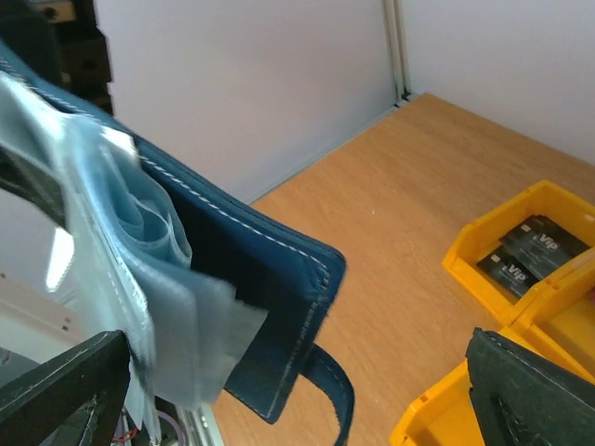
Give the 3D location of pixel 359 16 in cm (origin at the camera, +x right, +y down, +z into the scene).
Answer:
(12.5, -41.6, 73.3)

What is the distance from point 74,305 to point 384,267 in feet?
2.060

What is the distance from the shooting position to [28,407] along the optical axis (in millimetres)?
61

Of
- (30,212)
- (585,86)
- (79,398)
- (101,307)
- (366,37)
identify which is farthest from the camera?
(366,37)

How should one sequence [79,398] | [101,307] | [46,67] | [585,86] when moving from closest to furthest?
[79,398]
[101,307]
[46,67]
[585,86]

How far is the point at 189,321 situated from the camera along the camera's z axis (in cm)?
8.7

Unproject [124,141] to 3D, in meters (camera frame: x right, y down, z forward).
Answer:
(-0.043, -0.020, 0.091)

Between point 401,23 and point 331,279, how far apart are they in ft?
2.775

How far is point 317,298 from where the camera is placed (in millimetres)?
80

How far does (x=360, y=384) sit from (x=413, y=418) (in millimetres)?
108

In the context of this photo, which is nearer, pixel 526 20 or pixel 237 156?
pixel 526 20

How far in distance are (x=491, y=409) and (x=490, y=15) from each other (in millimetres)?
686

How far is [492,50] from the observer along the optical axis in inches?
24.58

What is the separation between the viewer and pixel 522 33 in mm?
560

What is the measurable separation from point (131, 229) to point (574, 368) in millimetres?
476

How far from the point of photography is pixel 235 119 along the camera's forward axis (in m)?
0.730

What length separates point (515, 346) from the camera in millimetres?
80

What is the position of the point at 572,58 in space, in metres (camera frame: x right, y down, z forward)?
(0.391, -0.235, 0.520)

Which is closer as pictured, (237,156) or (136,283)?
(136,283)

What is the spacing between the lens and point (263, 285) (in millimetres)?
89

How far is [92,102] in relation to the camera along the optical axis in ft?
0.610

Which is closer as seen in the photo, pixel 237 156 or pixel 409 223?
pixel 409 223

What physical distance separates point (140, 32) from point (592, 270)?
69.6 centimetres
